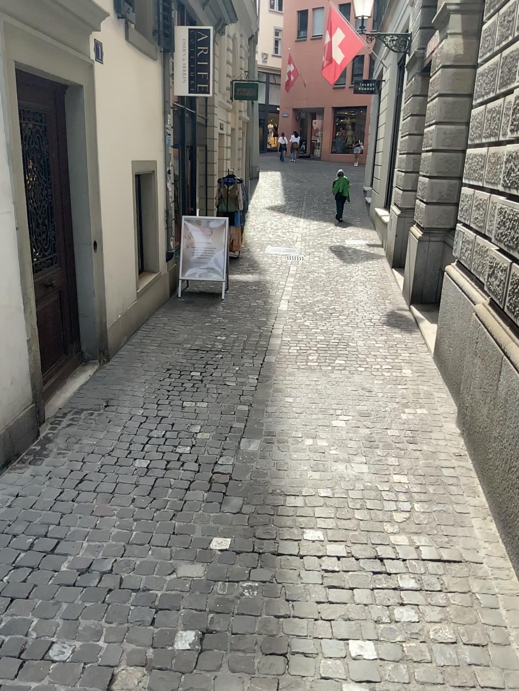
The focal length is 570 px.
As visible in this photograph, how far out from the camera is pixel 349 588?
94.9 inches

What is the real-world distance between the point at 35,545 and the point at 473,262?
3.35 metres

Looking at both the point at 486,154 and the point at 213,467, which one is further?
the point at 486,154

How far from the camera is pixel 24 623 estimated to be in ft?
7.03

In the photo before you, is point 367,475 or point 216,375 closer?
point 367,475

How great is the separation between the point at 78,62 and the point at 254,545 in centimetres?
352

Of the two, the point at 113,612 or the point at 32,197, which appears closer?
the point at 113,612

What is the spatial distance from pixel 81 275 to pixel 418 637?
144 inches

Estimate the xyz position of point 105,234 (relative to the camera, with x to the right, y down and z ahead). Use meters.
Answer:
(-1.28, -0.87, 4.83)

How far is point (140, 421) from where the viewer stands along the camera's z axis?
3.99 metres

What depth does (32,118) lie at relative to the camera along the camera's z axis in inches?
137

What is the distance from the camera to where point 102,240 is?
4.74 m

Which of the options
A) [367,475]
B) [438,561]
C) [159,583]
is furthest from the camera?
[367,475]

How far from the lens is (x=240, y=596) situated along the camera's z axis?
235cm

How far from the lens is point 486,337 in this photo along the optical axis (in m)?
3.32

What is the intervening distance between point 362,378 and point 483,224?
1.59m

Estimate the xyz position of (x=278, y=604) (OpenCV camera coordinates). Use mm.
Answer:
(80, 1071, 2305)

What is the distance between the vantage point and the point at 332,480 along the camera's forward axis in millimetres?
3299

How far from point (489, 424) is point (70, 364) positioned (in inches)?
128

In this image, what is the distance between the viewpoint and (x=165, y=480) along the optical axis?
10.7 ft

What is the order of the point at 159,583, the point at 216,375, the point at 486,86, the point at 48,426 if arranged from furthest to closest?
the point at 216,375, the point at 486,86, the point at 48,426, the point at 159,583

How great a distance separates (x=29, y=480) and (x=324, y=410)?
209 centimetres

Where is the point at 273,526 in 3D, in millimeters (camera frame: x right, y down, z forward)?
(72, 938, 2857)
